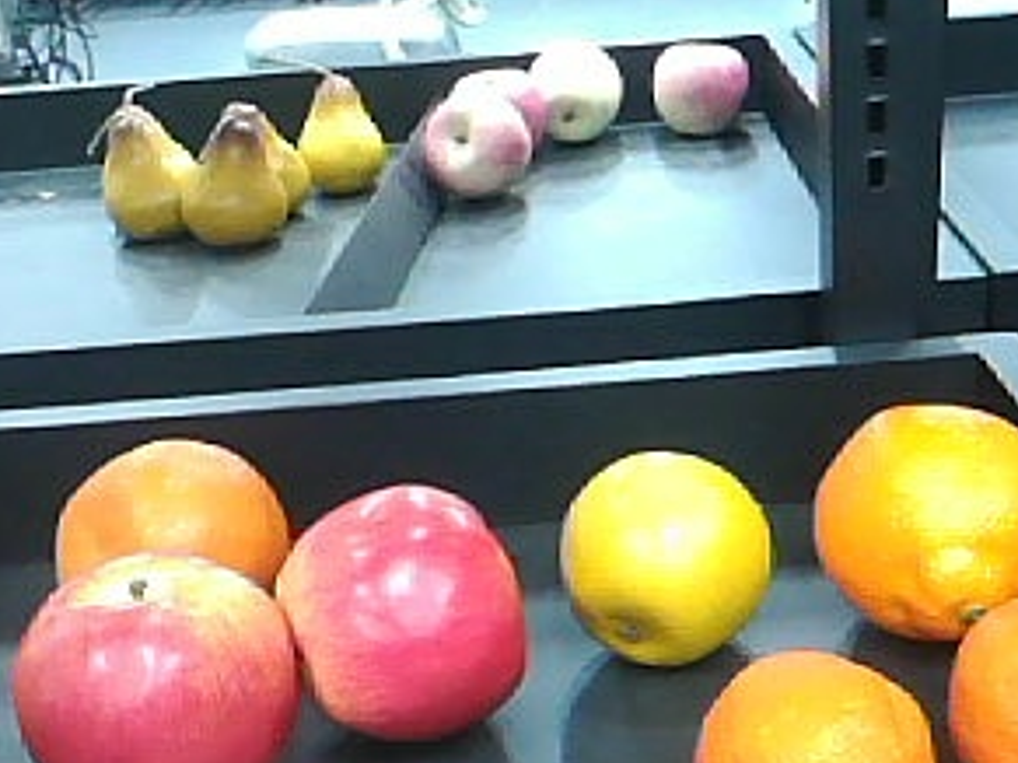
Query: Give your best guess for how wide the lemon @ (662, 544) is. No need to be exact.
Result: 81 millimeters
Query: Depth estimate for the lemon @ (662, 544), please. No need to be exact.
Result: 654 millimeters
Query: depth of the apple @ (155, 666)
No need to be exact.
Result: 578 millimeters
